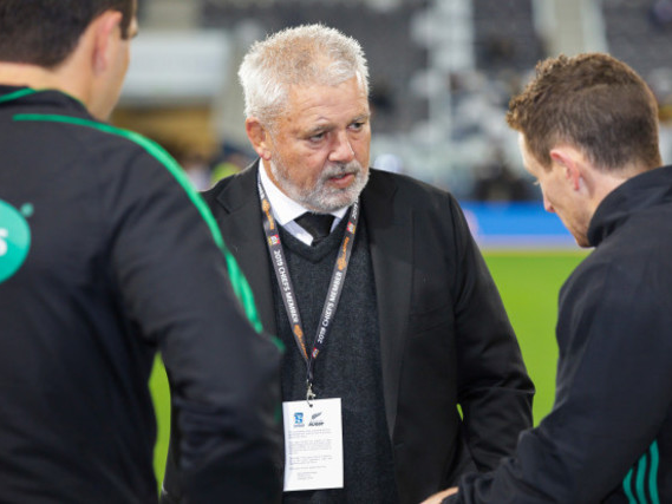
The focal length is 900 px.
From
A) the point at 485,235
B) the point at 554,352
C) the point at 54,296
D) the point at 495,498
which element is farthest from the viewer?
the point at 485,235

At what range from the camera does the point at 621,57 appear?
21.1 meters

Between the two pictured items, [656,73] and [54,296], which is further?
[656,73]

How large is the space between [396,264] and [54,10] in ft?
3.81

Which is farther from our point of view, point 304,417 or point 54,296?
point 304,417

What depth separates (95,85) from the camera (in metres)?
1.57

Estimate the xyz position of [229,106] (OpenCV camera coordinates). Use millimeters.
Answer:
(-2510, -3432, 21426)

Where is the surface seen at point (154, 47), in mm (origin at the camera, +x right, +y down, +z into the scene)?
(-4129, -4640, 20629)

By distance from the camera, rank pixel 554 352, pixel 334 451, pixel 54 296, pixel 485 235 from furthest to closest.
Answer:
1. pixel 485 235
2. pixel 554 352
3. pixel 334 451
4. pixel 54 296

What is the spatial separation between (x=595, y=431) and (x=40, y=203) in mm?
1128

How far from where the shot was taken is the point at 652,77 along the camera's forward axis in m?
20.6

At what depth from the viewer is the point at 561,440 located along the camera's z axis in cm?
183

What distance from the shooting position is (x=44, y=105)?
1500mm

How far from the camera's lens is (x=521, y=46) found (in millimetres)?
21187

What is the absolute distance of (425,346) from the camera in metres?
2.34

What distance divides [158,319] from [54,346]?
0.60 feet

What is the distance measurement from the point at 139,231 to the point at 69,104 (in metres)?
0.26

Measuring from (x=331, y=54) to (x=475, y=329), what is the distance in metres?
0.83

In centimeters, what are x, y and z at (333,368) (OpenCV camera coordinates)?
(-1, 30, 233)

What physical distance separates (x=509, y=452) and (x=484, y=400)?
152mm

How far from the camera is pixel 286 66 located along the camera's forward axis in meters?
2.43

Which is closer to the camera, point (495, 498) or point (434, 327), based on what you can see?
point (495, 498)

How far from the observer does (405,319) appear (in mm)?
2313
